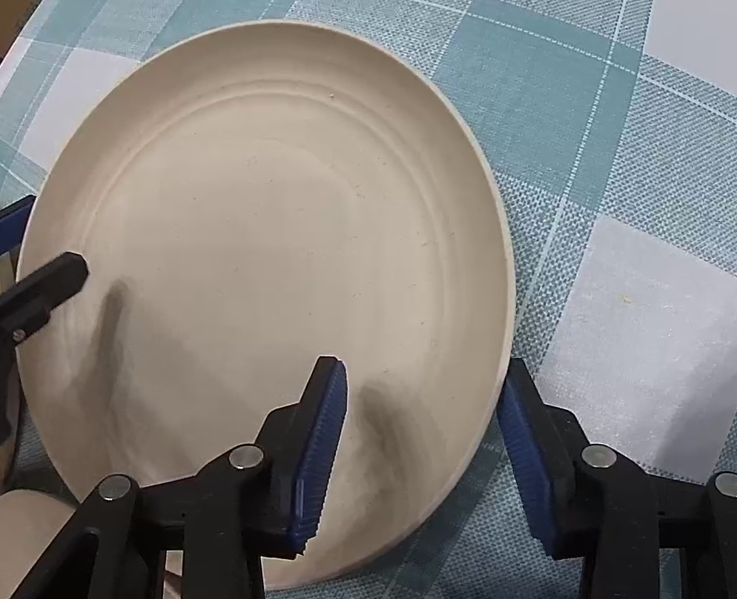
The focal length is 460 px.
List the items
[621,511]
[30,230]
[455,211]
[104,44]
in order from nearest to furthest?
[621,511] < [455,211] < [30,230] < [104,44]

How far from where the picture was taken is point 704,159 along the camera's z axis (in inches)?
5.07

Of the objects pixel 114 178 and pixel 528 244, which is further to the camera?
pixel 114 178

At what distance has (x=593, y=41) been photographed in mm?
143

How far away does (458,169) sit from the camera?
0.131m

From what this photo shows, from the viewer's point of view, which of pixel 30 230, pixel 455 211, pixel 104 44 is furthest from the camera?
pixel 104 44

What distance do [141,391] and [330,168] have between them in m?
0.113

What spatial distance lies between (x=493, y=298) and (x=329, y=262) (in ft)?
0.187

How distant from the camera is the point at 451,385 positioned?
12.8 cm

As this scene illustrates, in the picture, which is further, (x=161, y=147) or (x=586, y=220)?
(x=161, y=147)

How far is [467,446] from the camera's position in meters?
0.114

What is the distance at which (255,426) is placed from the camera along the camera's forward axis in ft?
0.494

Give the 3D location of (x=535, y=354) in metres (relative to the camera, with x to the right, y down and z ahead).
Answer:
(0.053, 0.018, 0.137)

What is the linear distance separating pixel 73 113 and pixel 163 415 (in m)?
0.171

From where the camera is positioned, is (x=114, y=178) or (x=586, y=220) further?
(x=114, y=178)

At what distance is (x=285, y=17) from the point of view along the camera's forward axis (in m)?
0.173

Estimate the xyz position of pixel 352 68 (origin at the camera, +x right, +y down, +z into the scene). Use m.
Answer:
(-0.007, -0.079, 0.143)

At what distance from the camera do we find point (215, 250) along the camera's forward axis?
162 mm

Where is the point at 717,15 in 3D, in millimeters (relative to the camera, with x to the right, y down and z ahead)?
(156, -128, 130)

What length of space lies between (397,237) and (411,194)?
15 millimetres

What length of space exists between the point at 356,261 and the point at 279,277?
0.091ft

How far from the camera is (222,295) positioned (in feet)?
0.522

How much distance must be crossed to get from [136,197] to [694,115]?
22.9 centimetres
